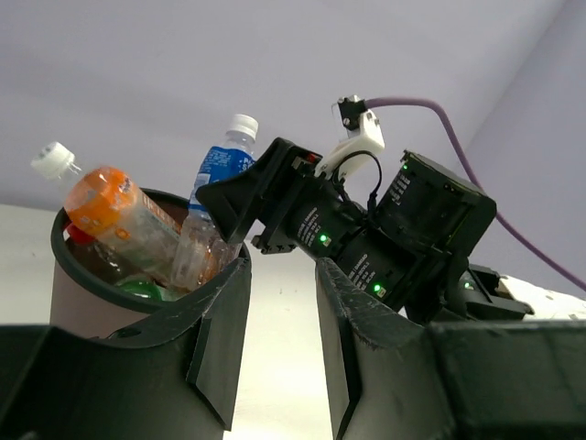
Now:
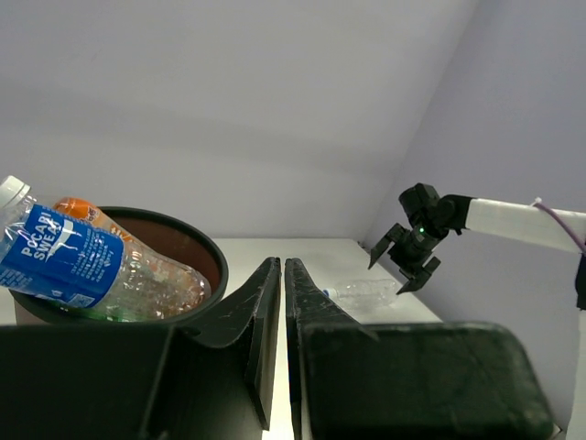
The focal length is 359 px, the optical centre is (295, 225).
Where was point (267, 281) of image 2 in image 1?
on the gripper
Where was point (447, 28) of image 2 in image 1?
[505, 59]
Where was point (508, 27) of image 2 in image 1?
[571, 65]
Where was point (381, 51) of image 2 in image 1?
[434, 75]
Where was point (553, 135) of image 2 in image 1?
out of view
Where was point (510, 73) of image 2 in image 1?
[567, 112]
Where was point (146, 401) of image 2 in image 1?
on the gripper
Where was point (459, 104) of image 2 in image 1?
[507, 136]
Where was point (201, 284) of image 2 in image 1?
hidden
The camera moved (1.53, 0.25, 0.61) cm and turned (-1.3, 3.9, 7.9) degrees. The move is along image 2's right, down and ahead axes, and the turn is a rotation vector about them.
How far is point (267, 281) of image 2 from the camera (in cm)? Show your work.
Match in image 1: it moves with the camera, so can't triangulate
Depth ≈ 11.8 cm
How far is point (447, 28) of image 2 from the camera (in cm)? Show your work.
Match in image 1: (505, 59)
Lens distortion: small
With the camera's turn undone = (505, 59) rotated by (1.3, -3.9, -7.9) degrees = (451, 30)
Parallax in x = 451 - 447 = 4 px, too small to triangulate
Depth ≈ 92.9 cm
